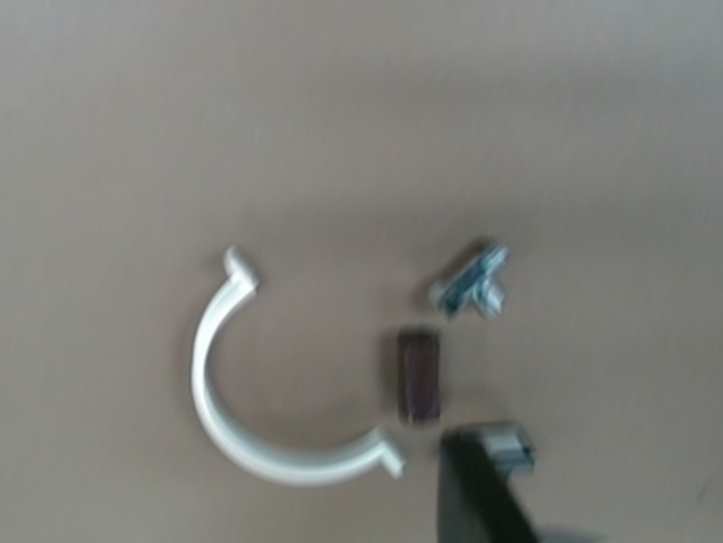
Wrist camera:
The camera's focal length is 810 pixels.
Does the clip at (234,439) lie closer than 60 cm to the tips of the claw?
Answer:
yes
